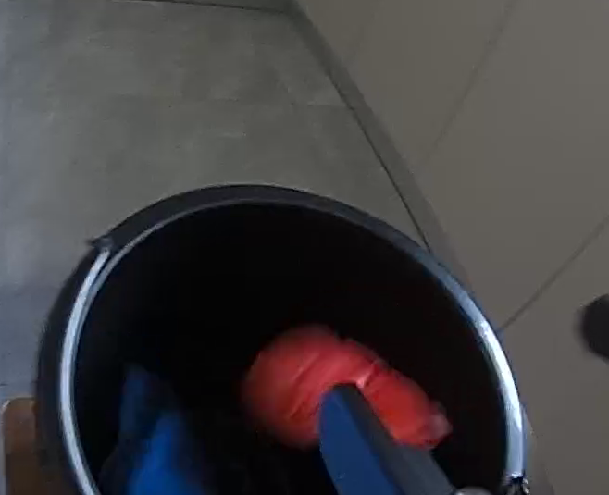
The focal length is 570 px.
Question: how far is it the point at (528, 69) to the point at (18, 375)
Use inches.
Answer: 42.7 in.

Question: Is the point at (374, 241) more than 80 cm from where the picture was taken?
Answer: No.

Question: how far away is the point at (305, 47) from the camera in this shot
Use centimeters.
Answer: 178.7 cm.

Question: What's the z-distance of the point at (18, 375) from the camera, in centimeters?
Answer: 82.5 cm.

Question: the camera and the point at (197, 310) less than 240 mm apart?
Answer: No.

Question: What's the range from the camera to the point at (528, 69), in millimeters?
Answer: 1015 mm.

